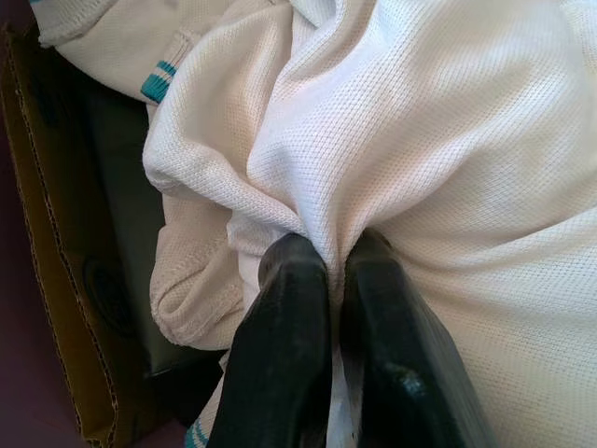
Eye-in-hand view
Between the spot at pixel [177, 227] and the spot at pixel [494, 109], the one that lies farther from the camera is the spot at pixel [177, 227].
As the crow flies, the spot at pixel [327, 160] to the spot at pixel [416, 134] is 0.02 m.
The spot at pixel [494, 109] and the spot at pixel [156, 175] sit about 0.08 m from each other.
